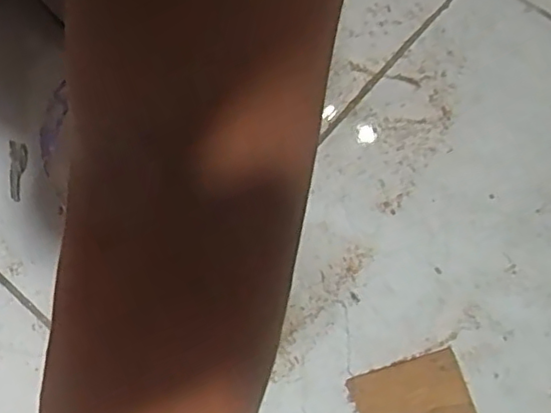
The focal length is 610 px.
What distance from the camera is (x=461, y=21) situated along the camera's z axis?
0.48 m

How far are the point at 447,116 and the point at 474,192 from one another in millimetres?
58

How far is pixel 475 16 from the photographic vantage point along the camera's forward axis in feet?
1.61

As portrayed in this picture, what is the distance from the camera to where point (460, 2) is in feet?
1.60

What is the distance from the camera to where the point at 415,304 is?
0.39 m

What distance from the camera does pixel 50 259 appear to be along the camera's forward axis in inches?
14.52

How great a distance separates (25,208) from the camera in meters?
0.38

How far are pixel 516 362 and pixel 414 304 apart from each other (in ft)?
0.21

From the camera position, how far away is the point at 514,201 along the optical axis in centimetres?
42.4

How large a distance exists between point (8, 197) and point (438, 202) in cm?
27.7

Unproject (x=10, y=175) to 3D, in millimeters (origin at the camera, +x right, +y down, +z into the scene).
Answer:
(-172, -20, 378)

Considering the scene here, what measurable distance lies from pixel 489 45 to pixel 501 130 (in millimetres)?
74

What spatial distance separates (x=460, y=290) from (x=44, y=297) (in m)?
0.26

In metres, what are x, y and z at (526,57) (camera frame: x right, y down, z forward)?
(0.174, -0.105, 0.474)

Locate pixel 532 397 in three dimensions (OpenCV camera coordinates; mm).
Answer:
(145, 110, 377)

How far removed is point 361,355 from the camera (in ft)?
1.23

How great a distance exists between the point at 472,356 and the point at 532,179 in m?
0.13

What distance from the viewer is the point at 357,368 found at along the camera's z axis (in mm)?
371
